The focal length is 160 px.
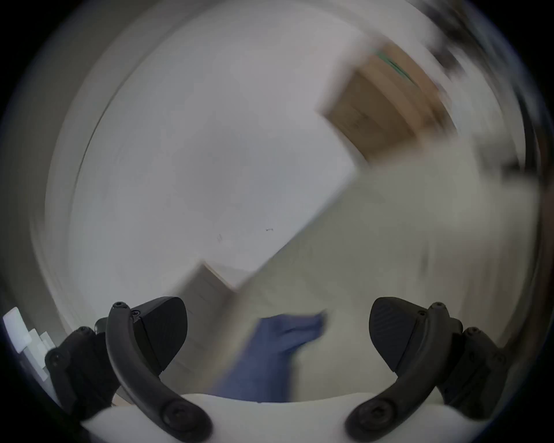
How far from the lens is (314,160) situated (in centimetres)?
110.0

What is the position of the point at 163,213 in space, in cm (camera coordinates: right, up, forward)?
(-98.4, 7.8, 120.7)

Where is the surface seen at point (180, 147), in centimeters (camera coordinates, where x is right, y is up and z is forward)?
(-78.4, 60.8, 109.9)

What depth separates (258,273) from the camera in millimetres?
1146

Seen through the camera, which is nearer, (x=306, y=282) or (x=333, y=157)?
(x=306, y=282)

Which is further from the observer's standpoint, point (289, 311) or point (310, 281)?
point (310, 281)

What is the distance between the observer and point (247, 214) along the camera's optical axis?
1.197m

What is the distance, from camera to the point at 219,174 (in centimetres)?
114.0

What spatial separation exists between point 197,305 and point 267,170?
0.997 m

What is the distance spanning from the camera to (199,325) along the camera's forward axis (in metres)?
0.711

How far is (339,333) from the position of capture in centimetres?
32.7

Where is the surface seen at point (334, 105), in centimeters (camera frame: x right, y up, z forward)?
(43.5, 88.4, 99.7)

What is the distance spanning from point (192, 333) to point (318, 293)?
2.201 ft

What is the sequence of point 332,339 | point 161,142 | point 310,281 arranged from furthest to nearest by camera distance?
point 161,142
point 310,281
point 332,339

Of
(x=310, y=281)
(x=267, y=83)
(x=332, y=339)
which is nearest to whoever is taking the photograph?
(x=332, y=339)

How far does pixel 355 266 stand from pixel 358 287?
9.7cm

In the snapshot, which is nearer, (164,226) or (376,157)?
(376,157)

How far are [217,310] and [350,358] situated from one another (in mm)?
889

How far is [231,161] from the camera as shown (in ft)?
3.669

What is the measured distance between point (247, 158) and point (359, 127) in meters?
0.834

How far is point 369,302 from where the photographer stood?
34.0 centimetres

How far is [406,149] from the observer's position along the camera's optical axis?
67.9 cm

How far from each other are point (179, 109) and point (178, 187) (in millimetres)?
692
